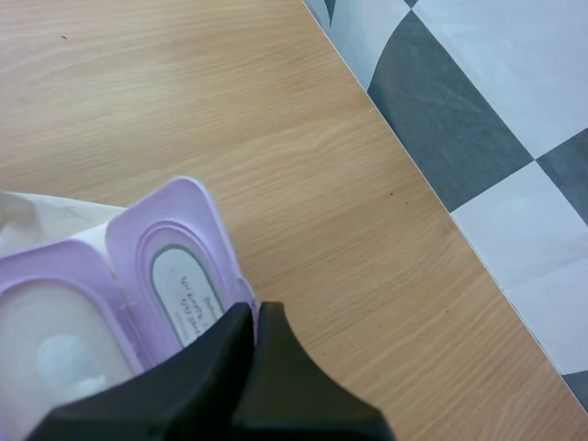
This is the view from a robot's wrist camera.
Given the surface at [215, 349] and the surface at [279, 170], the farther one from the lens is the surface at [279, 170].
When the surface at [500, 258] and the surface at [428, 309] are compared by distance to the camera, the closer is the surface at [428, 309].
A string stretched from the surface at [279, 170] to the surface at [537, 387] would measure 0.239 meters.
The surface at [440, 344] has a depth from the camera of 0.242 meters.
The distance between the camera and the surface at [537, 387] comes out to 0.250 meters.
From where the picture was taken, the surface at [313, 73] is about 0.298 meters away.
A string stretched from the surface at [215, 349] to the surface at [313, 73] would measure 0.269 meters.
